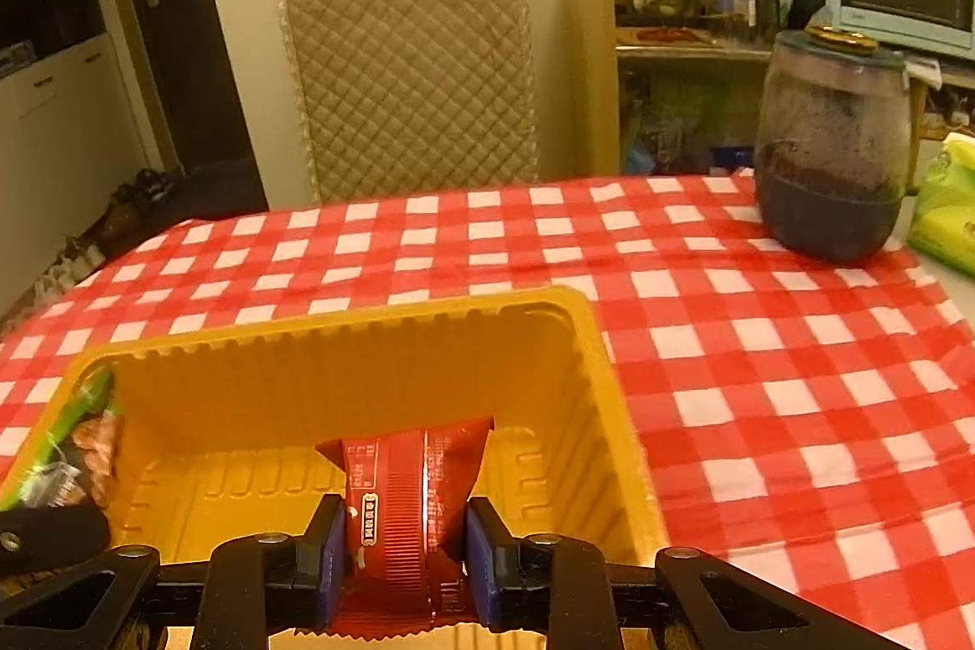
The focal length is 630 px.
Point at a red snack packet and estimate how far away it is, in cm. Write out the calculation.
Position in the image: (408, 483)
Opposite edges: (405, 431), (416, 631)
Apparent size = √((416 − 405)² + (631 − 431)²) = 200 px
Actual size ≈ 4.3 cm
Distance from the camera = focal length × actual size ÷ apparent size = 630 × 4.3 ÷ 200 = 13.5 cm
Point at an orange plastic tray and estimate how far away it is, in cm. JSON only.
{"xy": [227, 415], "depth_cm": 32.4}
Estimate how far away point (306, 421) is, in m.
0.321
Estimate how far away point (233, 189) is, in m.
2.803
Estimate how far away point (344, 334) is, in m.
0.298
